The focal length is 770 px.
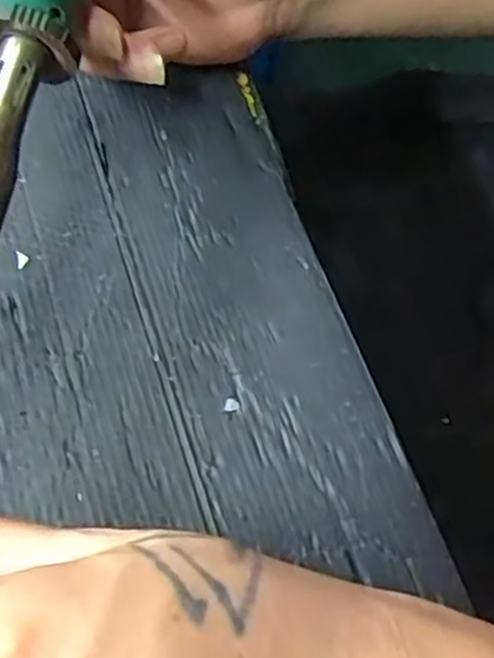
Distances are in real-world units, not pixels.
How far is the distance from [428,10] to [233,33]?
0.099 metres

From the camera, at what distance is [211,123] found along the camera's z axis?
0.305m

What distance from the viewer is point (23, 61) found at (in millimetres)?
220

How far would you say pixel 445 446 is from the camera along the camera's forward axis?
1.395 ft

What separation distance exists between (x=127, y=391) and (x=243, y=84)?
0.464 feet

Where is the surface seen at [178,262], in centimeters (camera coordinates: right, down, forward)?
(-2.5, -2.5, 27.9)

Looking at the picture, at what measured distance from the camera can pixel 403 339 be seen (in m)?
0.449

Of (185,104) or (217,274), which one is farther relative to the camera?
(185,104)

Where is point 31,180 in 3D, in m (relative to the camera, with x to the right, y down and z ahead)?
(-0.082, -0.057, 0.286)

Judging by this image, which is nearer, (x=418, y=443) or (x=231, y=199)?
(x=231, y=199)

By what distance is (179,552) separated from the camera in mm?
166

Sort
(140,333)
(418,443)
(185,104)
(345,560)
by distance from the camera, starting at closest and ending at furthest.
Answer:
1. (345,560)
2. (140,333)
3. (185,104)
4. (418,443)

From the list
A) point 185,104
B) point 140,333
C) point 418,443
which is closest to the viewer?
point 140,333

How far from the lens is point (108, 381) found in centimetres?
25.7

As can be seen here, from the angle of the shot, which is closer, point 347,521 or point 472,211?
point 347,521

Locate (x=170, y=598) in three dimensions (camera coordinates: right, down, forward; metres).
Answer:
(-0.015, 0.051, 0.151)

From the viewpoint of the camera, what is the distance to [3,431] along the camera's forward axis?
24.8 centimetres

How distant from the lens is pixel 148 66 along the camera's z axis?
0.254 meters

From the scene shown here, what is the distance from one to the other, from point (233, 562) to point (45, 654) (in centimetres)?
4.5

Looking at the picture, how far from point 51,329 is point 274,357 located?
7.7 centimetres

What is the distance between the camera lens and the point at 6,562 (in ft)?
0.607

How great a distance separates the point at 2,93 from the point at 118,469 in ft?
0.397

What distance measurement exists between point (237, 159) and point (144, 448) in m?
0.120
